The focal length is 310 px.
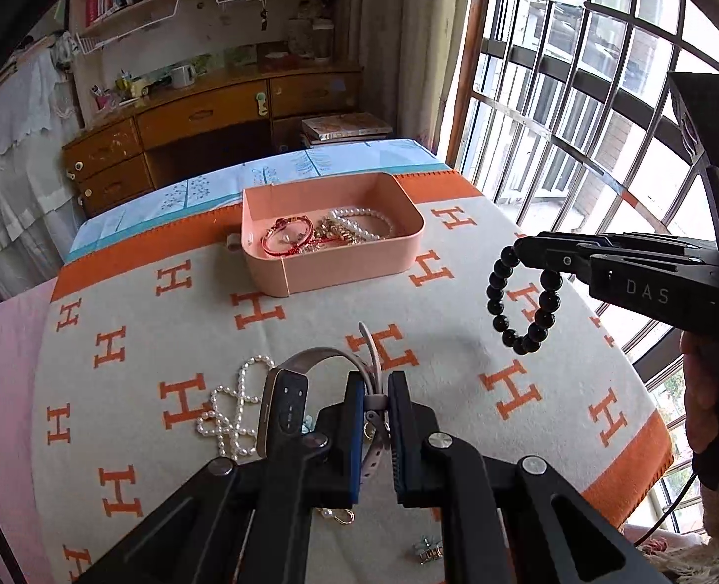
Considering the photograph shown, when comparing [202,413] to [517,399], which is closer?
[202,413]

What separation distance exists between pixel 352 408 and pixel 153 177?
125.6 cm

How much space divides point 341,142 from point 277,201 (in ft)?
1.968

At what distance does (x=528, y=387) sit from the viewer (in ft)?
0.749

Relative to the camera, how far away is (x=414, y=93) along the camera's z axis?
0.676m

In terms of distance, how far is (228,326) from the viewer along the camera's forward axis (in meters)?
0.261

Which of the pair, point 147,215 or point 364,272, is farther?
point 147,215

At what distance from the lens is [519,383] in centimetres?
23.1

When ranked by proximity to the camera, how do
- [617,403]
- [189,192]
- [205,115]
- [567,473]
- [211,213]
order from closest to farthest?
[567,473] < [617,403] < [211,213] < [189,192] < [205,115]

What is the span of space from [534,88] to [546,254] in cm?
74.8

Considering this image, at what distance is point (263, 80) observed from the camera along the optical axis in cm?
82.3

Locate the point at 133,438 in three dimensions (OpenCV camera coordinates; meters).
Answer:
(-0.192, 0.120, 0.183)

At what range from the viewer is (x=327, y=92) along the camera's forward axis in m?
0.935

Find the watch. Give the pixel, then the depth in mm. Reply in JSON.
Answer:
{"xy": [293, 395], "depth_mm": 125}

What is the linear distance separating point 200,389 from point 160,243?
222 mm

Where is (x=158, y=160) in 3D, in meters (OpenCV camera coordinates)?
(-0.797, -0.529, 0.935)

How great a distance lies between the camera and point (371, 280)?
0.987 ft

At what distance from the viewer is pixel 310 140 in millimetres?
839
